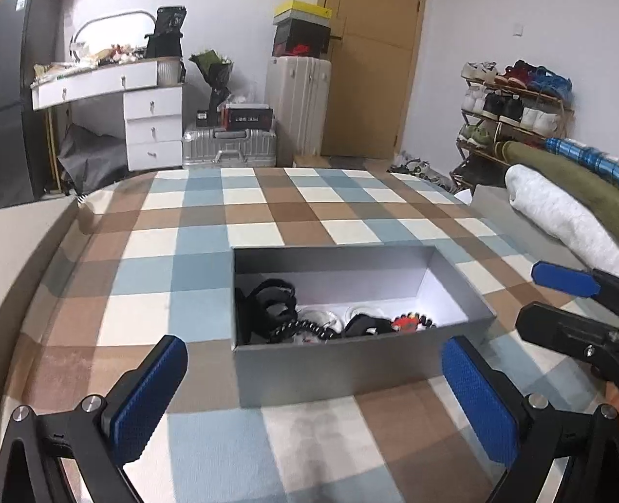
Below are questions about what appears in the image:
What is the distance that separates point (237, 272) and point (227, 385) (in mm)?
86

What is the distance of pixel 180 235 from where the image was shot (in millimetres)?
342

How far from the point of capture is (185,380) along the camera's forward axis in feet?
0.603

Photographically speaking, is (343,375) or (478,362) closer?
(478,362)

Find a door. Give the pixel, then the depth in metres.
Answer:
(372, 39), 1.846 metres

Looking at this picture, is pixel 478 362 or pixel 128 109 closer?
pixel 478 362

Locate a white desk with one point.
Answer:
[139, 117]

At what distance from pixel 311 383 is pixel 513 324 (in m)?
0.243

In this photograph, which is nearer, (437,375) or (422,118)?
(437,375)

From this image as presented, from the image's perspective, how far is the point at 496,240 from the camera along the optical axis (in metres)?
0.443

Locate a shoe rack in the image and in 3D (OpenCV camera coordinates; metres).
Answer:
(509, 112), at (0.987, -0.696, 1.128)

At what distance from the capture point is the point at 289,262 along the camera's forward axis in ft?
0.763

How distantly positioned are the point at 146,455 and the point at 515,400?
0.189 meters

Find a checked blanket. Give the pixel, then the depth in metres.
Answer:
(197, 233), 0.350 metres

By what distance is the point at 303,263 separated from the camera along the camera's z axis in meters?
0.236

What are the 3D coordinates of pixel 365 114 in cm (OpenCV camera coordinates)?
(44.0, -109.7, 219.2)

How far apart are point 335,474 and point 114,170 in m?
1.843

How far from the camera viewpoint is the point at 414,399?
192mm

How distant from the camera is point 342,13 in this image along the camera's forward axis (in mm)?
1676

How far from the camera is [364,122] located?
222.5 cm

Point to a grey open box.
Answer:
(338, 367)

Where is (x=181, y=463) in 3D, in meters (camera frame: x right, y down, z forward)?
(-0.076, 0.124, 0.132)
